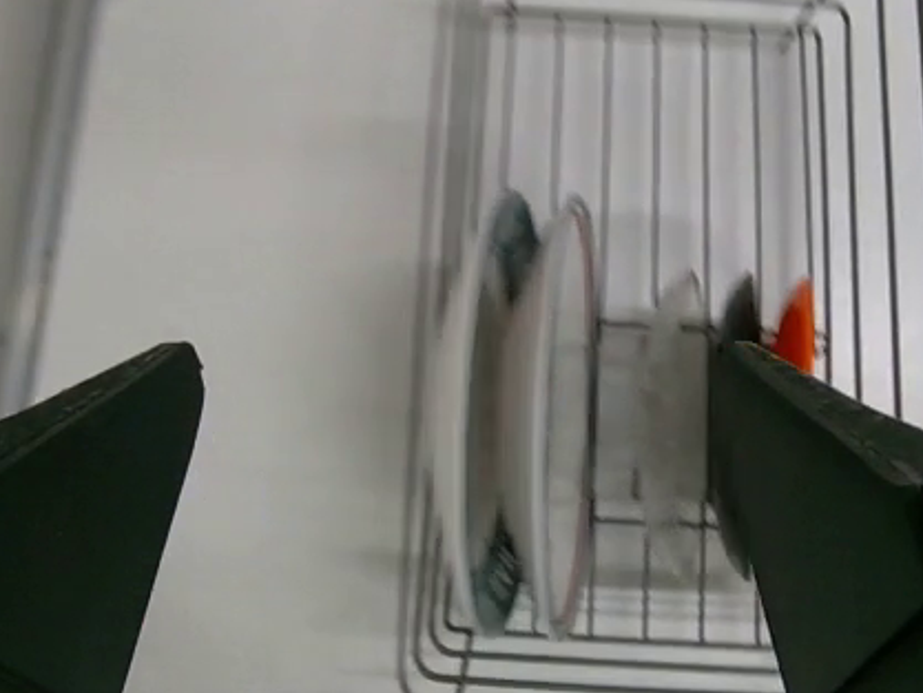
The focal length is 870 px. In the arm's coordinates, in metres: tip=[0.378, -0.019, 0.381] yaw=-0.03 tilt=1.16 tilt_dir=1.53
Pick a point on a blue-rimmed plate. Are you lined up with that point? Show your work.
Blue-rimmed plate: pixel (501, 229)
Spot straight below the gripper: (458, 440)
Gap right in the picture ≈ 0.018 m
Gap up in the picture ≈ 0.092 m
Picture right, in the arm's axes = (cos(yaw), sin(yaw)) = (cos(-0.03), sin(-0.03)) = (1.000, -0.030)
Picture up, in the arm's axes = (-sin(yaw), cos(yaw)) = (0.030, 1.000)
Move = gap right · picture right + gap up · picture up = 0.018 · (1.000, -0.030) + 0.092 · (0.030, 1.000) = (0.021, 0.091) m
New position = tip + move = (0.378, -0.019) + (0.021, 0.091) = (0.399, 0.072) m
Distance to move = √(0.021² + 0.091²) = 0.093 m
Lined up (within 0.02 m)? 0.093 ≥ 0.02, so no
